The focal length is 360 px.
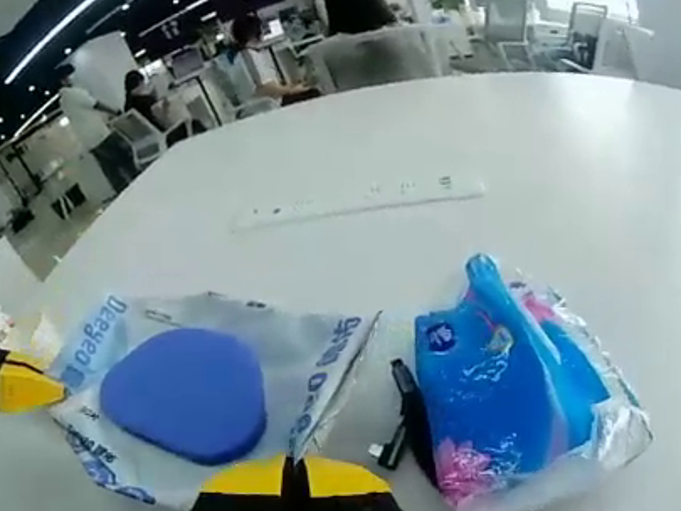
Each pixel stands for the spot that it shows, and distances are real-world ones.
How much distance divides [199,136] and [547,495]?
3.523 ft

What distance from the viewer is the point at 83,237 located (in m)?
0.61

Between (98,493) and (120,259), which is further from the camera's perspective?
(120,259)

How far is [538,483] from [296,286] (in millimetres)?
240

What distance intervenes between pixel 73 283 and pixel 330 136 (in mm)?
495

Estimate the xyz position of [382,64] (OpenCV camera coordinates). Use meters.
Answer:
(0.162, -0.664, 1.105)

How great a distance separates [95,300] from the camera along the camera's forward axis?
38.7 centimetres

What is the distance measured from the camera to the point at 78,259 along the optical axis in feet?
1.72

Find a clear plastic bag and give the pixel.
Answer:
(323,350)

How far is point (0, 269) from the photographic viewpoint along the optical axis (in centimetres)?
122.3

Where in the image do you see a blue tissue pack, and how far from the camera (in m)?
(515, 385), 0.133 m

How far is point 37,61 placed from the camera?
326.2 cm

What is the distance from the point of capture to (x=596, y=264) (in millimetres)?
233

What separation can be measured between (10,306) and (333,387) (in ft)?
6.75

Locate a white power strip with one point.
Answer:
[364, 204]

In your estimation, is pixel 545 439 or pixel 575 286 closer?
pixel 545 439

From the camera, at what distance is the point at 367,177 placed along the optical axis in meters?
0.43

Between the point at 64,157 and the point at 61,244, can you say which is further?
the point at 64,157

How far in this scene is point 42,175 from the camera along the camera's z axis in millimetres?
3969

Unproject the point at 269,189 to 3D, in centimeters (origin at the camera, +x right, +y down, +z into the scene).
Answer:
(-9.5, -9.3, 47.8)
